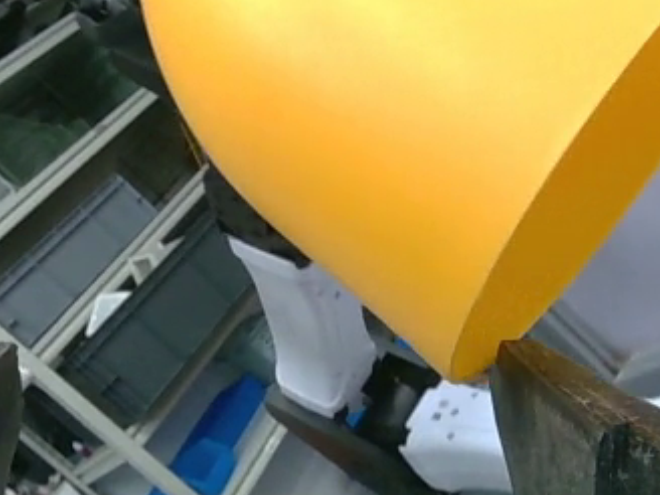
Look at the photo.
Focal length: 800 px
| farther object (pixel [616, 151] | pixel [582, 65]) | Pixel [616, 151] |
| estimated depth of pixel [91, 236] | 2.10 m |
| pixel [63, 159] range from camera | 2.11 m |
